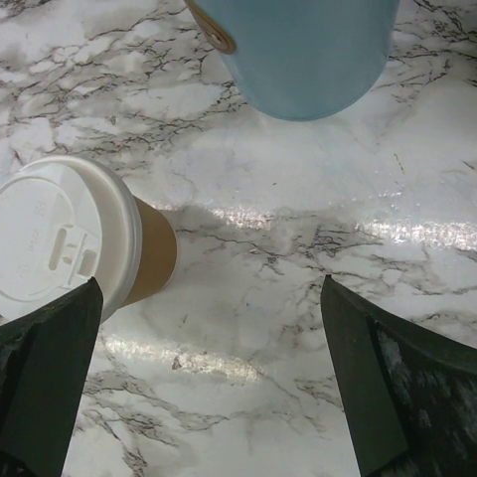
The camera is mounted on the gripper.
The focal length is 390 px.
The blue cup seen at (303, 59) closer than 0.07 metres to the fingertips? nope
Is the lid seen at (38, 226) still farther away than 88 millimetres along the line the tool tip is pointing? nope
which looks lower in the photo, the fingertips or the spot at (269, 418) In the photo, the spot at (269, 418) appears lower than the fingertips.
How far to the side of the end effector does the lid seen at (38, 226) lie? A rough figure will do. With respect to the gripper tips, the lateral displacement of the lid seen at (38, 226) is 8 centimetres left.
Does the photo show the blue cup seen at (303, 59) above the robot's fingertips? Yep.
